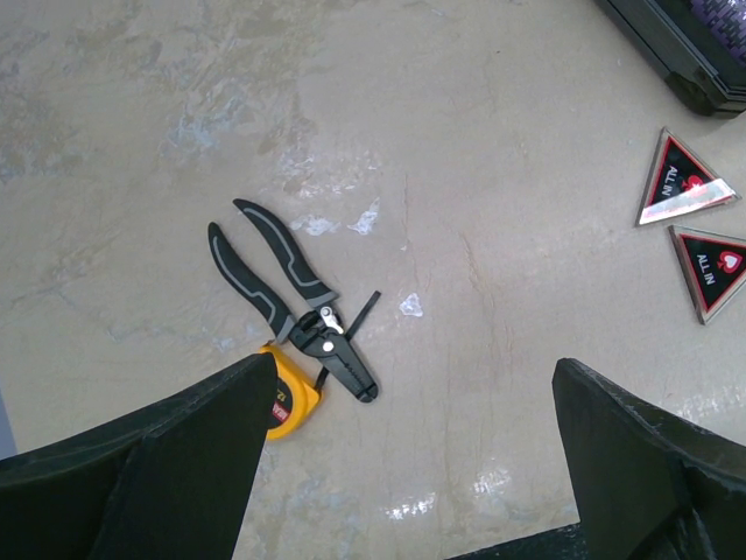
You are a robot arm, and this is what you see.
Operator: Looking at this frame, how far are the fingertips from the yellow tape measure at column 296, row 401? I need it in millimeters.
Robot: 230
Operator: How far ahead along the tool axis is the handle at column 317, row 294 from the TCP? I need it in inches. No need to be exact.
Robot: 6
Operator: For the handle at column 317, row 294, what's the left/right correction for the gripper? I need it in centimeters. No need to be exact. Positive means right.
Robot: -8
